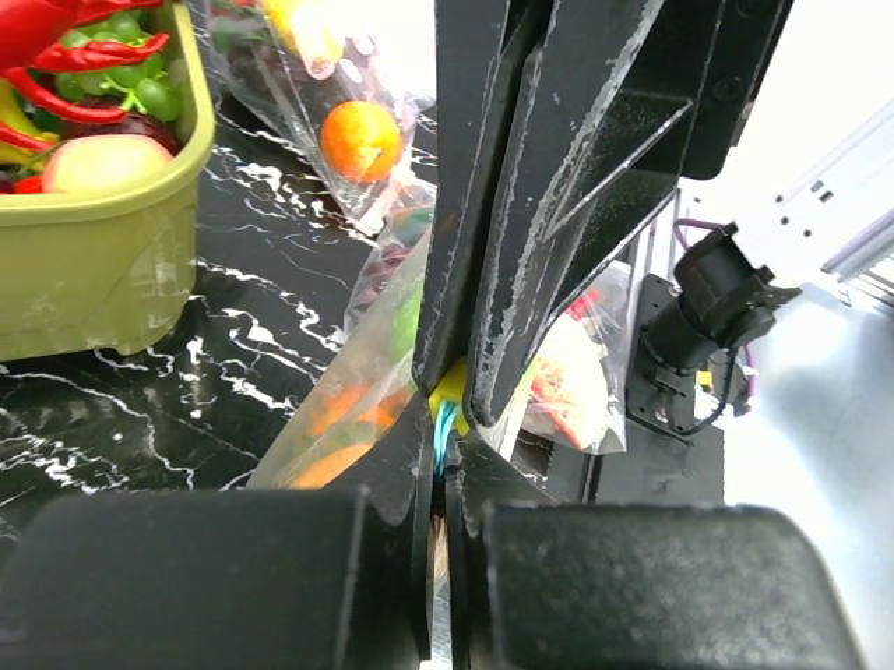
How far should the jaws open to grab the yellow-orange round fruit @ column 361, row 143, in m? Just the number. 0.075
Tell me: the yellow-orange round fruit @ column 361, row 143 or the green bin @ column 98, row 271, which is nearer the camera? green bin
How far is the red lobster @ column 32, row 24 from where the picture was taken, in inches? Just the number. 12.0
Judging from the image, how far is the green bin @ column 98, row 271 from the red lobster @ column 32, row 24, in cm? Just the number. 14.9
